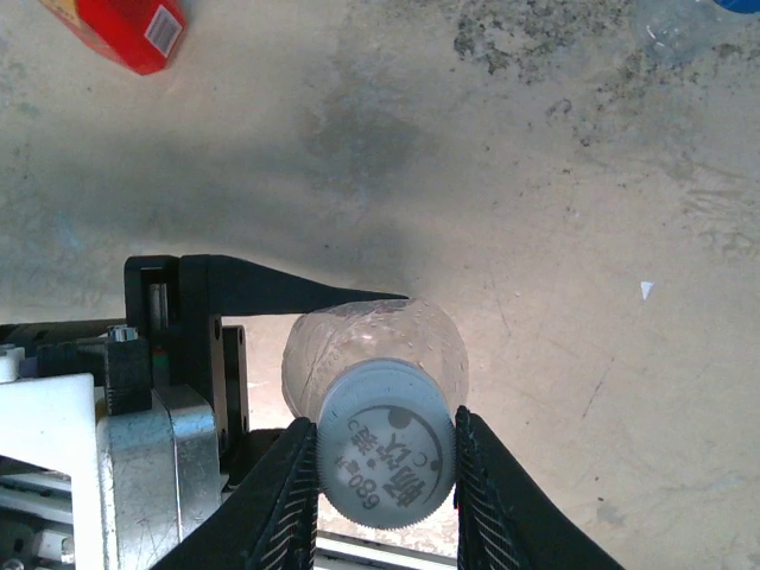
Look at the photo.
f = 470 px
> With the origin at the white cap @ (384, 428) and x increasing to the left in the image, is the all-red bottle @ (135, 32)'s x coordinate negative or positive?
positive
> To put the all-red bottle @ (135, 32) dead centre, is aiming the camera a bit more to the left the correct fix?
yes
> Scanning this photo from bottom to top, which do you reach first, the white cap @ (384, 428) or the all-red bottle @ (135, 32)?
the white cap
